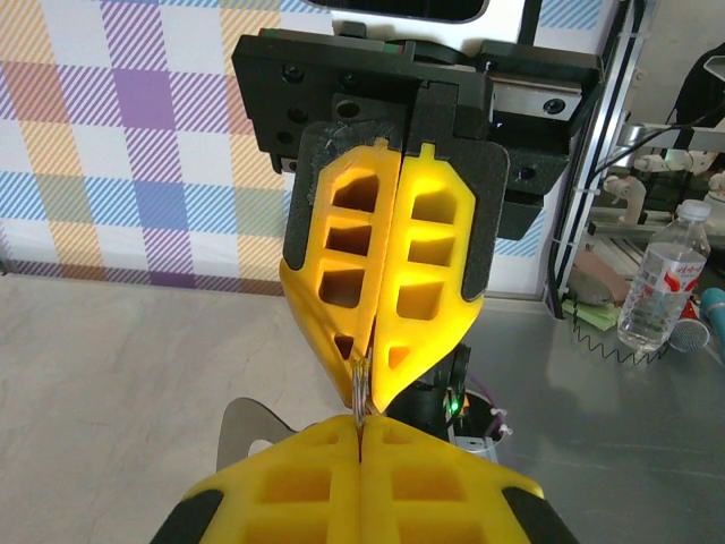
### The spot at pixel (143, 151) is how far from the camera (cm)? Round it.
About 74 centimeters

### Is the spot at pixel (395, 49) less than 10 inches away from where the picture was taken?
Yes

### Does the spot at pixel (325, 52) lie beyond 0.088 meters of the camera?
Yes

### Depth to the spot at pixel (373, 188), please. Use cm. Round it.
About 11 centimeters

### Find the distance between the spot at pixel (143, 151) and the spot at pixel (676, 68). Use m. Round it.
About 3.99 meters

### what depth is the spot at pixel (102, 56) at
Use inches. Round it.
About 26 inches

